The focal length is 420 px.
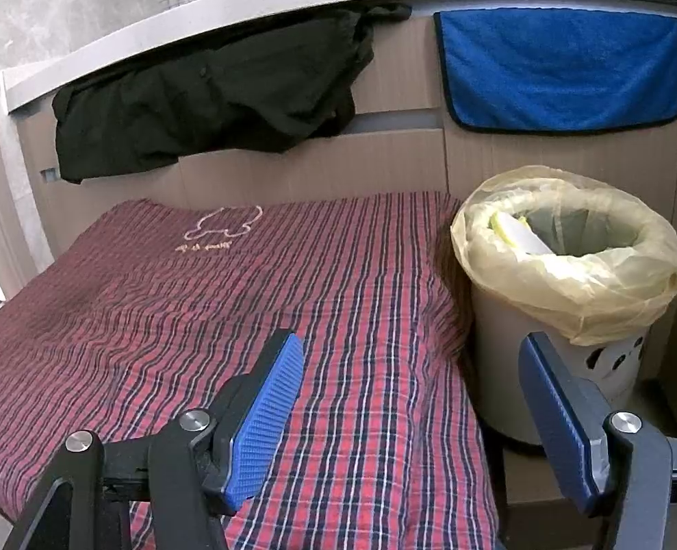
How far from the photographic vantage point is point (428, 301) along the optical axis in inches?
14.48

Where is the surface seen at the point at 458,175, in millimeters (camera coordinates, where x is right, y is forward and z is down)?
(166, 555, -137)

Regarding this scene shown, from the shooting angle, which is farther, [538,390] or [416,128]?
[416,128]

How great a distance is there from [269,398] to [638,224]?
47.4 cm

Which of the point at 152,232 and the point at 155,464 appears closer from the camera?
the point at 155,464

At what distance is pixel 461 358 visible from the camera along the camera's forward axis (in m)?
0.474

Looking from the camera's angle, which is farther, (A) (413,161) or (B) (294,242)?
(A) (413,161)

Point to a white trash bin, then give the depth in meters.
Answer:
(500,353), 0.439 meters

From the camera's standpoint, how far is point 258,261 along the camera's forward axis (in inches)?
18.57

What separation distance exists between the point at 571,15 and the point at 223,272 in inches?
20.99

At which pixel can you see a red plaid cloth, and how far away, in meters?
(201, 311), 0.393 meters

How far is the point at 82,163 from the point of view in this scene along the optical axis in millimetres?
656

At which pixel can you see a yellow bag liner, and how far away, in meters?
(579,298), 0.327 meters

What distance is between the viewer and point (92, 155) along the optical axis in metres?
0.651

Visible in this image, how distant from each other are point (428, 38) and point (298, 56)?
0.571 feet

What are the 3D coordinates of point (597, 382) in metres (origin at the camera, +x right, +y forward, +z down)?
(0.275, 0.386, 0.126)

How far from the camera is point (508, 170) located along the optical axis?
0.532 metres

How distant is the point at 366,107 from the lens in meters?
0.541

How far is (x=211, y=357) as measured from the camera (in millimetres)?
334

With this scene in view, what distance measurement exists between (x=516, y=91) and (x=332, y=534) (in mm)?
514
